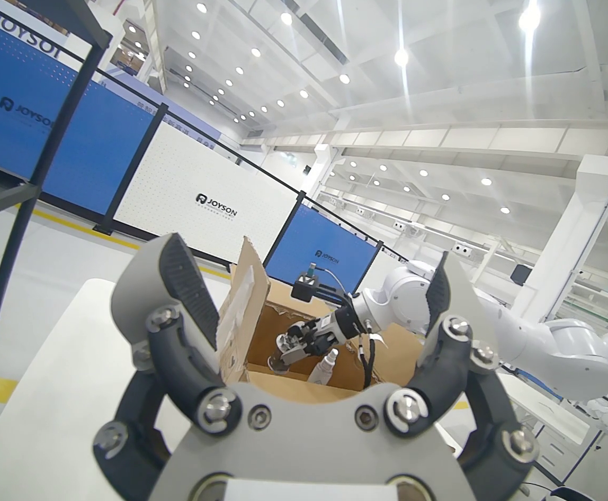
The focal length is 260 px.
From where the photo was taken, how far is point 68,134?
1826 millimetres

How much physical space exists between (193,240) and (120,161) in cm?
89.8

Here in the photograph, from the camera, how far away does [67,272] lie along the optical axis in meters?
1.440

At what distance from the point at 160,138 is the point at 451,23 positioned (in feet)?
21.118

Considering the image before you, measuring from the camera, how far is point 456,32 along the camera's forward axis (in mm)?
4908

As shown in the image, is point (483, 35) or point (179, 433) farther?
point (483, 35)

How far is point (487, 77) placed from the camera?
5.456 m

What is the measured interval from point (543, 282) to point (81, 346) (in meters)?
7.640

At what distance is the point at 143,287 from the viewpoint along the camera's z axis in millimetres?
80

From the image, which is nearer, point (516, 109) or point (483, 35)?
point (483, 35)

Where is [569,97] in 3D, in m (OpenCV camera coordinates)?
(5.801, -3.340, 4.640)

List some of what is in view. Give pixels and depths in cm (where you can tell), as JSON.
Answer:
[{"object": "box", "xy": [308, 383]}, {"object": "small white bottle", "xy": [324, 364], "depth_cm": 53.6}]

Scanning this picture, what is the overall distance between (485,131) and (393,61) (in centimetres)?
297.5

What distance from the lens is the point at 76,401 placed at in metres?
0.338

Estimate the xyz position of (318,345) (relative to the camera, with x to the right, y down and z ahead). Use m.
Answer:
(0.024, 0.160, 0.432)

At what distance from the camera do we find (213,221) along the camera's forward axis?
8.273ft

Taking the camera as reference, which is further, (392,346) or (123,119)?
(123,119)

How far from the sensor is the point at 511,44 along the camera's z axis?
4.625 m
